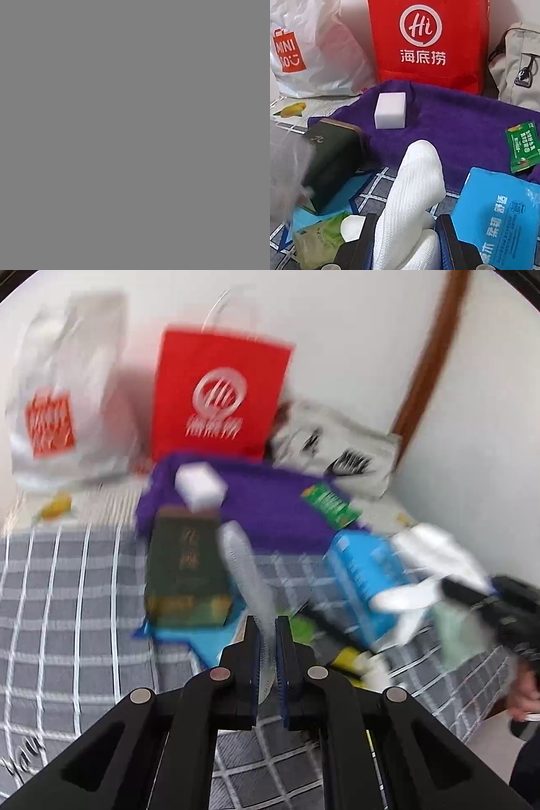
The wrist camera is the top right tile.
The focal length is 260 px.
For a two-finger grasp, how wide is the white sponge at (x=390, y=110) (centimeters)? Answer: About 5.2 centimeters.
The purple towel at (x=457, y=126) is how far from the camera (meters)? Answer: Somewhere near 0.441 meters.
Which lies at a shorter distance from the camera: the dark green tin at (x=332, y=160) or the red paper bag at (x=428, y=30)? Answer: The dark green tin is in front.
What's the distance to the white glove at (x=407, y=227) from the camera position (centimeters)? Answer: 9.7 centimeters.
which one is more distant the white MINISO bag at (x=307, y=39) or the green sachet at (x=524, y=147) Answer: My answer is the white MINISO bag.
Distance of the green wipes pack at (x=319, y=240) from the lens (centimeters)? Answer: Around 25.3 centimeters.
